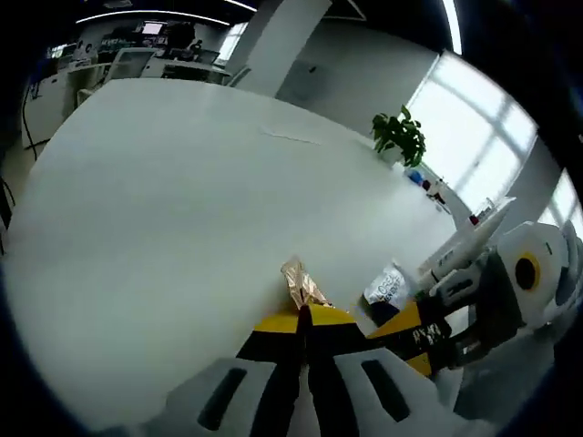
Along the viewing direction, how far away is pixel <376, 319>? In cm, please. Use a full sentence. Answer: The camera is separated from pixel <376, 319> by 15.7 cm.
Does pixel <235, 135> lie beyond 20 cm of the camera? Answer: yes
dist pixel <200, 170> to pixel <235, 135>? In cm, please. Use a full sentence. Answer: The Euclidean distance from pixel <200, 170> to pixel <235, 135> measures 14.9 cm.
